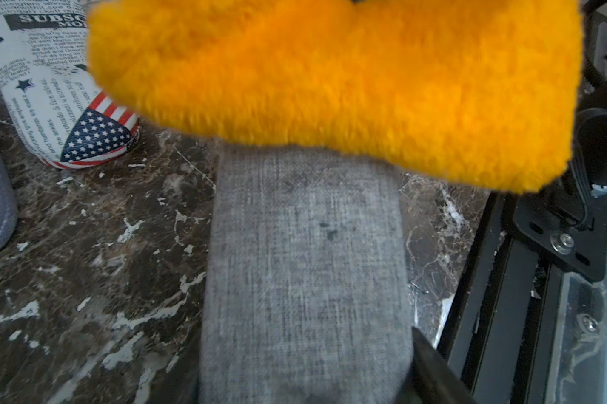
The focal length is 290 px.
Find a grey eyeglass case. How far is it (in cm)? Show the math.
Location: (305, 281)
Opposite edges: (205, 290), (408, 300)
Span in the image = √((408 − 205)² + (300 − 290)²) = 203 px
Physical span ≈ 5.5 cm
Depth = focal length × physical span ÷ span in the image = 290 × 5.5 ÷ 203 = 7.9 cm
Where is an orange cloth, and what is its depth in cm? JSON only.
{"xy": [345, 60], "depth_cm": 7.1}
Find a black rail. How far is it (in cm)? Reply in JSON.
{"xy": [491, 324], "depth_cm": 18.1}
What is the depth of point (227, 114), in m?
0.068
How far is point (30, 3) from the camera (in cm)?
19.2
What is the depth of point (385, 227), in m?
0.083
